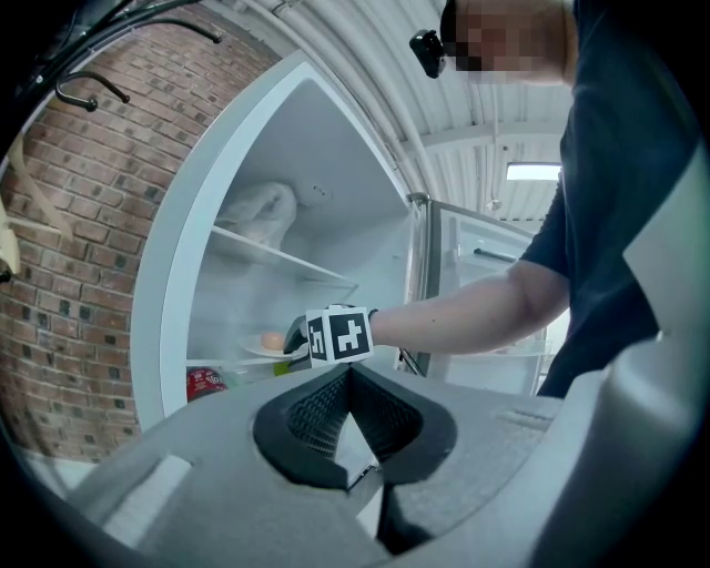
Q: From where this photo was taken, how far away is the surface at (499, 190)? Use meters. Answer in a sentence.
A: Looking through the camera, the surface at (499, 190) is about 1.62 metres away.
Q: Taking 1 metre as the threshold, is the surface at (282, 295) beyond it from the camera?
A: Nope
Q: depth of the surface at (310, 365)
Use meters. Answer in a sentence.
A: The camera sees the surface at (310, 365) at a depth of 0.26 metres.
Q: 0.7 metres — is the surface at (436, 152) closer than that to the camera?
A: Nope
